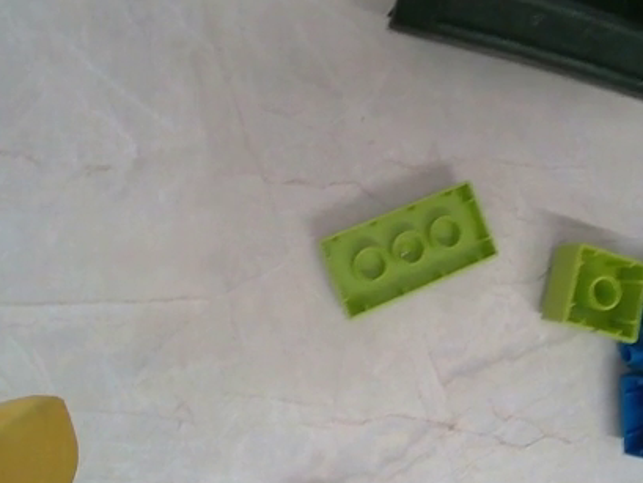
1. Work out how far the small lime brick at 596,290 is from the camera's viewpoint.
That's 23.9 cm.
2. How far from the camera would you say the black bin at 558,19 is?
The black bin at 558,19 sits about 21.0 cm away.
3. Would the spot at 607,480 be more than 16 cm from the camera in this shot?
yep
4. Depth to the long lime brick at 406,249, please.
I'd say 23.8 cm.
